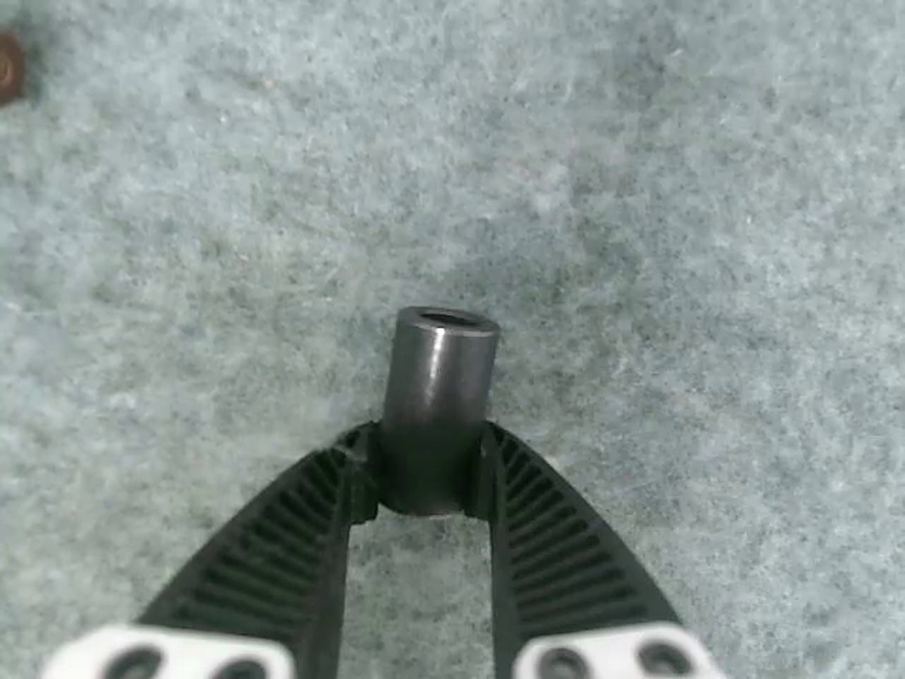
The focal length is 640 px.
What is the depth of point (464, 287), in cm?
14.0
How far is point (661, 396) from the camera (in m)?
0.148
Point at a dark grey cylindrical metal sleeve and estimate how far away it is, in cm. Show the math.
Location: (444, 347)
Endpoints: (384, 404), (484, 420)
Apparent span = √((484 - 384)² + (420 - 404)²) = 101 px
True span ≈ 1.9 cm
Depth = focal length × true span / apparent span = 640 × 1.9 / 101 = 12.0 cm
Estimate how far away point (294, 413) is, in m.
0.135
